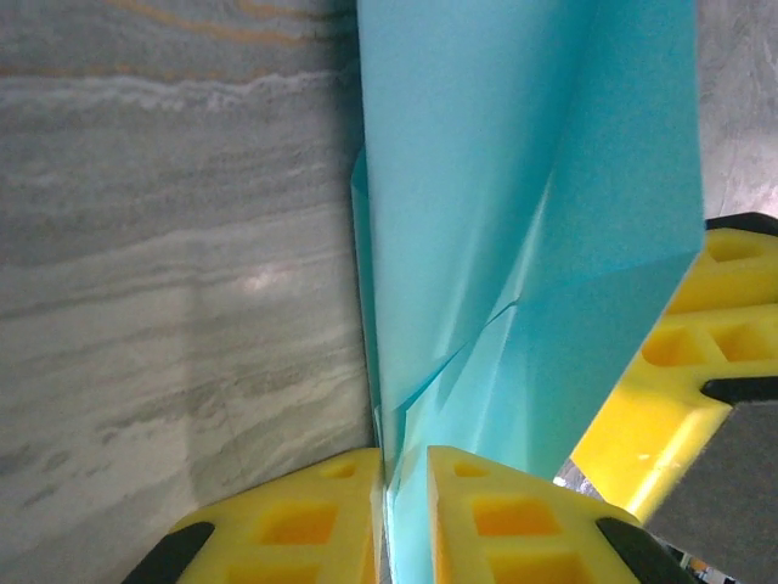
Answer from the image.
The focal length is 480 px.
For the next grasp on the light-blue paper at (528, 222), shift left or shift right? right
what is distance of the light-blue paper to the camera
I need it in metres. 0.096 m
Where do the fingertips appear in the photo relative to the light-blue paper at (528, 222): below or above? below
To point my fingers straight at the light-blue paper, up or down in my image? up
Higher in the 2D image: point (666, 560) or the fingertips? the fingertips
